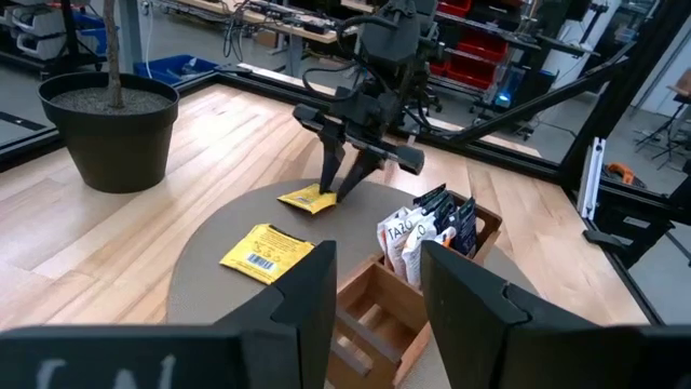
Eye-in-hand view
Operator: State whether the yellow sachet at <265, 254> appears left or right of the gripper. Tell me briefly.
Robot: Hmm, left.
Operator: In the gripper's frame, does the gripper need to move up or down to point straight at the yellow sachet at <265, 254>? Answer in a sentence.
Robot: The gripper should go down.
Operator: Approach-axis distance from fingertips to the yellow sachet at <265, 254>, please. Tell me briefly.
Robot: About 20.9 cm, forward only.
